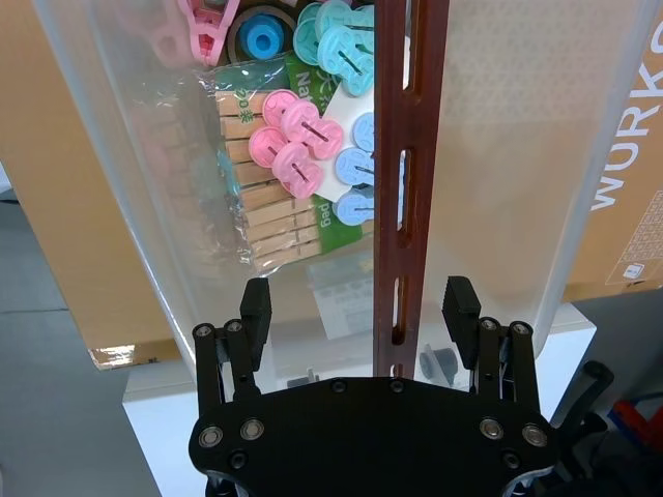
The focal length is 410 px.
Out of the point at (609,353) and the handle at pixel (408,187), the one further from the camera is the point at (609,353).
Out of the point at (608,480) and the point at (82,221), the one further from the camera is the point at (608,480).
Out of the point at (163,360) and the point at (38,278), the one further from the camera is the point at (38,278).
